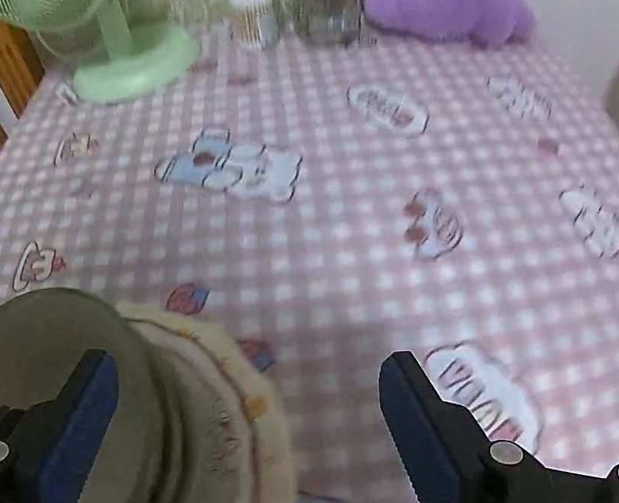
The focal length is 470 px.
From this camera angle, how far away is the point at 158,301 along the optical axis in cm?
33.2

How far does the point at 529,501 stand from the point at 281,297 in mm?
273

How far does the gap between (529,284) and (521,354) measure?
5.9 cm

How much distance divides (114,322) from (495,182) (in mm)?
339

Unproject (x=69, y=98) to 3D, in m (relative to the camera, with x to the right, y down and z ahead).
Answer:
(-0.299, -0.195, 0.511)

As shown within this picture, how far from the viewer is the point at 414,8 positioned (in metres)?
0.506

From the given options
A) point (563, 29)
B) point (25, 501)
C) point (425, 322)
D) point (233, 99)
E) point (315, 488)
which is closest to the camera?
point (25, 501)

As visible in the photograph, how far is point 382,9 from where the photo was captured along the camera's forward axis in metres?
0.519

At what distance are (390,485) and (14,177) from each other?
0.466m

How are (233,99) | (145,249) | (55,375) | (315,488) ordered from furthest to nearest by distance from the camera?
(233,99) → (145,249) → (315,488) → (55,375)

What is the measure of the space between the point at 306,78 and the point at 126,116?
20.6 cm

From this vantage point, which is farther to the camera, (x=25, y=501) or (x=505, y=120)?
(x=505, y=120)

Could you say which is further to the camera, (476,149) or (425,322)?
(476,149)

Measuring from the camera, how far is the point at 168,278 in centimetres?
34.5

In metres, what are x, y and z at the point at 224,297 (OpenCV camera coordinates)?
(-0.061, 0.034, 0.333)

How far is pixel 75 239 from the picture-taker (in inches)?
14.67

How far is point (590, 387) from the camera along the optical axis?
274mm

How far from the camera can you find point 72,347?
16.8 cm

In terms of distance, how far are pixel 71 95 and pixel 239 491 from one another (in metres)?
0.518

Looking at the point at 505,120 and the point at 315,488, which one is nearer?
the point at 315,488

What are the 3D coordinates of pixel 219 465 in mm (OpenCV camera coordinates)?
(-43, 109, 216)

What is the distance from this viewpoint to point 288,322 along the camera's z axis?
31.9 centimetres

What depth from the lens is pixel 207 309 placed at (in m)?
0.328
